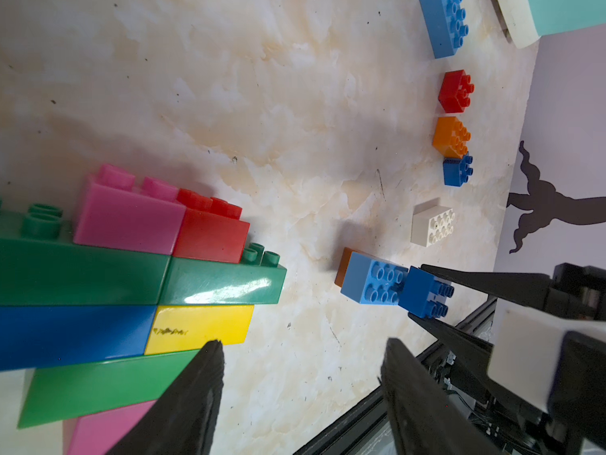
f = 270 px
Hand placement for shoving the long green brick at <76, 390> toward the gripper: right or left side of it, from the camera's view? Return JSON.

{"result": "left"}

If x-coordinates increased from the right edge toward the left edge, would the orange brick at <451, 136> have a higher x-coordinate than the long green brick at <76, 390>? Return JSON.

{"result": "no"}

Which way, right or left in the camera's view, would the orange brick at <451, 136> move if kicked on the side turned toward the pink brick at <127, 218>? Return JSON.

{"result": "right"}

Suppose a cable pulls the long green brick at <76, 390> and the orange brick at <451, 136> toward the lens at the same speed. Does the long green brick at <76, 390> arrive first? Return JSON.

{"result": "yes"}

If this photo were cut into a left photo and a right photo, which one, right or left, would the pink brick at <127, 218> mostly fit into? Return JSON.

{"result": "left"}

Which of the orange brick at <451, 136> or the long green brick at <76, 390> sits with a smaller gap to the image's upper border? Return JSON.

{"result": "the orange brick"}

